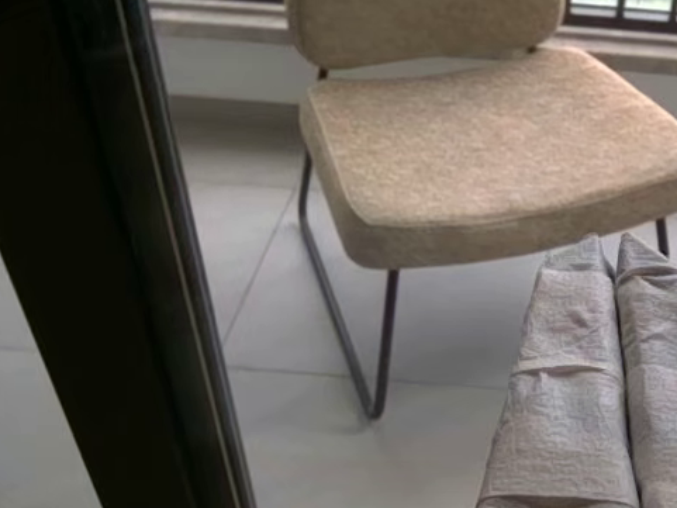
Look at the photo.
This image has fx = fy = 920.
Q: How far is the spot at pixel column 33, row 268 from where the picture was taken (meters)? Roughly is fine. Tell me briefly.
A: Roughly 0.6 m.
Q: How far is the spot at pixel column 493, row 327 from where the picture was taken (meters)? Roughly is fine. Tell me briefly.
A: Roughly 1.7 m.
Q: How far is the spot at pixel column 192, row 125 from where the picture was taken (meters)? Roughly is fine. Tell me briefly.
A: Roughly 2.4 m.
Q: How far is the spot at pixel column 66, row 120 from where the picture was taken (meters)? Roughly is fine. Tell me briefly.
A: Roughly 0.6 m.
